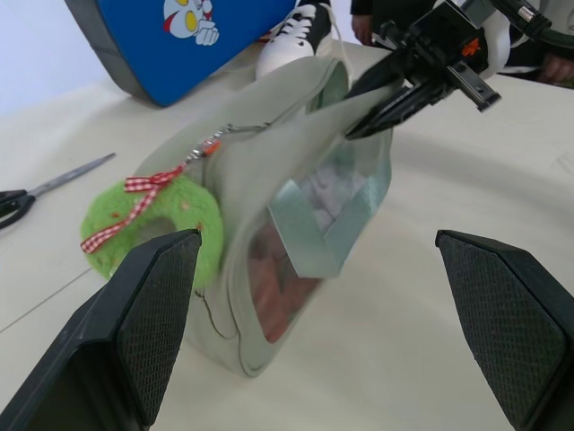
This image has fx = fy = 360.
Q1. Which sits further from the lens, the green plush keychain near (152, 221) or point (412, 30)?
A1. Point (412, 30)

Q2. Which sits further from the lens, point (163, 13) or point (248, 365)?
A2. Point (163, 13)

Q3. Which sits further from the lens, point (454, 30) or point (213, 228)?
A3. Point (454, 30)

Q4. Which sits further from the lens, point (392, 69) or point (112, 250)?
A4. Point (392, 69)

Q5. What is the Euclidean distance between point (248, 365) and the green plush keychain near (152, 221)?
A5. 11.5 centimetres

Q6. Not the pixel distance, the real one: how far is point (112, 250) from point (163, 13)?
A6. 42.5 centimetres

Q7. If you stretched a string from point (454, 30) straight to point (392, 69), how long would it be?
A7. 4.5 centimetres

